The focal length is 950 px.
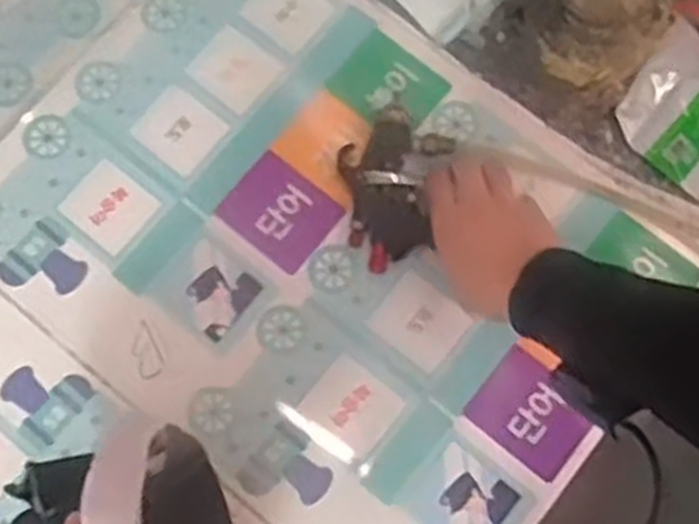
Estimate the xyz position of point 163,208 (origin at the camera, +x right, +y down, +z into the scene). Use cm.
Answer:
(-15.6, -4.5, 79.2)

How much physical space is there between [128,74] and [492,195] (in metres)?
0.336

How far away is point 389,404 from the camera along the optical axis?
29.78 inches

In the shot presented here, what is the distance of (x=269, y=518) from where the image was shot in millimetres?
736

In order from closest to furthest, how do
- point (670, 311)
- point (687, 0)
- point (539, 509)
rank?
point (670, 311) → point (539, 509) → point (687, 0)

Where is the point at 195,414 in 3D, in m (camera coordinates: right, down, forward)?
(-0.121, 0.120, 0.752)

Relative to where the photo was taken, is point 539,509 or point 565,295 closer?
point 565,295

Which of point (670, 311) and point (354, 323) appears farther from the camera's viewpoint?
point (354, 323)

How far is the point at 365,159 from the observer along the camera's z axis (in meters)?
0.789

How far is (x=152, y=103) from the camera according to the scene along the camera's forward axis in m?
0.813

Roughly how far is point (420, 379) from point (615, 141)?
0.265m

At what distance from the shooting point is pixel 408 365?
762mm

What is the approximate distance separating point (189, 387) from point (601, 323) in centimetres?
34.2

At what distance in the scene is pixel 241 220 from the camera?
0.790 m

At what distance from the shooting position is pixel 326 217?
31.08 inches

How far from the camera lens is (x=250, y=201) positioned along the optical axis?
2.603ft

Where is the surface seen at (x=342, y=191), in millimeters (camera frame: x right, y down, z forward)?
(-6, -60, 794)

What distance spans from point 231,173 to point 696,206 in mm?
390

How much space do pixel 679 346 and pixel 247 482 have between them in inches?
14.07

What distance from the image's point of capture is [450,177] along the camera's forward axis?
0.730m

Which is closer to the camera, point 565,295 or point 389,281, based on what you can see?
point 565,295

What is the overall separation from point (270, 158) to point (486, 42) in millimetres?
215

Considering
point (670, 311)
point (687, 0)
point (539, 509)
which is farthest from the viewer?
point (687, 0)
